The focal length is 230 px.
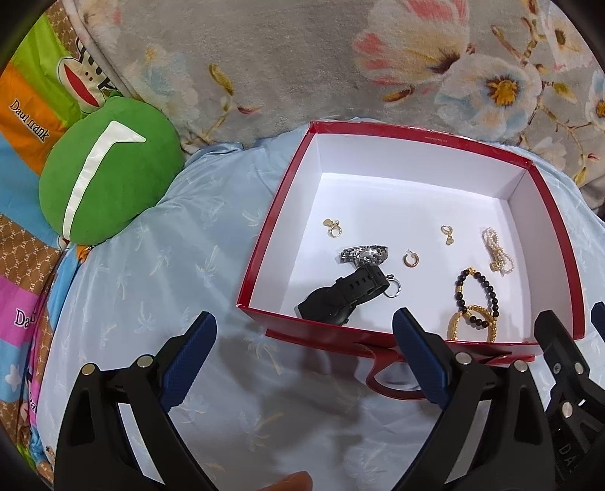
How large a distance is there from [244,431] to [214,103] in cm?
48.6

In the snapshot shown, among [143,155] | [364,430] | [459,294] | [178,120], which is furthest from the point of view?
[178,120]

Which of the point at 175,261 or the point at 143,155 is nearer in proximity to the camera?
the point at 175,261

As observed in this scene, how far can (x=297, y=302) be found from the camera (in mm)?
240

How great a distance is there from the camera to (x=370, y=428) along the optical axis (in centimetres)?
15.5

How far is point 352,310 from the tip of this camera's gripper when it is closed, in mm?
107

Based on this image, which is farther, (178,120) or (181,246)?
(178,120)

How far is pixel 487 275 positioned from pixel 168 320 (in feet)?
1.293

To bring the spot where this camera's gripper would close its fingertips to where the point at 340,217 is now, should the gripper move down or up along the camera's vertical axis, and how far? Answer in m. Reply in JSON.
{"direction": "up", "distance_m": 0.070}

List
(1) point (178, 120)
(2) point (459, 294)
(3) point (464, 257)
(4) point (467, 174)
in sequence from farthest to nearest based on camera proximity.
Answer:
(1) point (178, 120) > (4) point (467, 174) > (3) point (464, 257) > (2) point (459, 294)

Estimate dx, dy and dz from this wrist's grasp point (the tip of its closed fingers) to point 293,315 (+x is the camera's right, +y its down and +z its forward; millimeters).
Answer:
(-9, 38, 102)

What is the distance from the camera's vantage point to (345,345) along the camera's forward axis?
0.597 ft

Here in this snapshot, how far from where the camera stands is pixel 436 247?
246mm

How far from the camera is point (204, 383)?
0.643 ft

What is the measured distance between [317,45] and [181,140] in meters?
0.361

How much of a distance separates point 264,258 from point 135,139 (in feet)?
1.316

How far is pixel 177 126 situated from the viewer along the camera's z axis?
0.405 meters

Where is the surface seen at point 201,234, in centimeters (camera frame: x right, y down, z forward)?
(-14.7, -1.6, 31.8)

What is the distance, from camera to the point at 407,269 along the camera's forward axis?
23.9 cm

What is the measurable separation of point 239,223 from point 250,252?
5.3cm

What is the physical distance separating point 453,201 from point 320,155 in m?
0.204

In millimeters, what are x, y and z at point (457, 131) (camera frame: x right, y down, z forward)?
(289, -212, 324)

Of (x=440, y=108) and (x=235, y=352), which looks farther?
(x=440, y=108)

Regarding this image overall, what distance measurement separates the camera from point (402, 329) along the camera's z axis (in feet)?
0.317

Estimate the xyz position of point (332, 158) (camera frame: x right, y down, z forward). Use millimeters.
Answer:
(43, -123, 313)

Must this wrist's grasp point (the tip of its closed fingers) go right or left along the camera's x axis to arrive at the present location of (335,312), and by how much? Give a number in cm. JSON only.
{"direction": "right", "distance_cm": 3.1}

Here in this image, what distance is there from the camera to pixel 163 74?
0.918 ft
